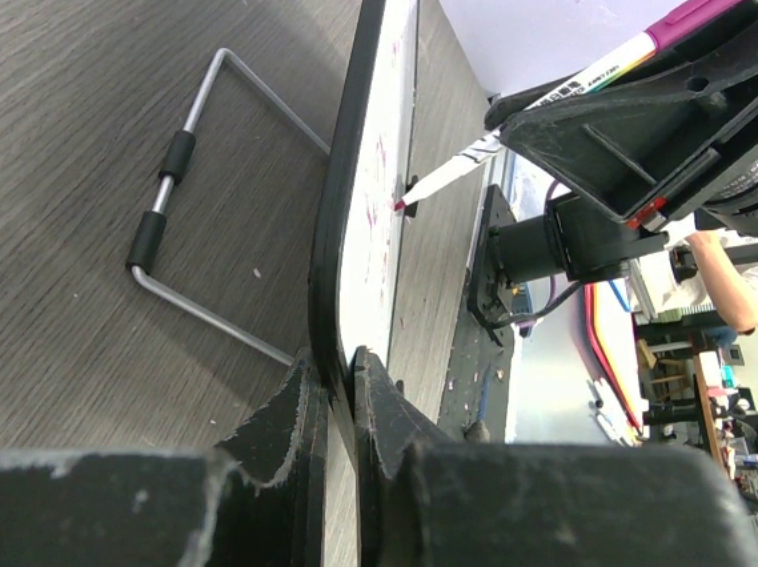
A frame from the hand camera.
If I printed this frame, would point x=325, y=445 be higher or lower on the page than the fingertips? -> lower
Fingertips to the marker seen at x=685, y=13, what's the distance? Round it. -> 20 cm
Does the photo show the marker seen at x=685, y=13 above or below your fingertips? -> above
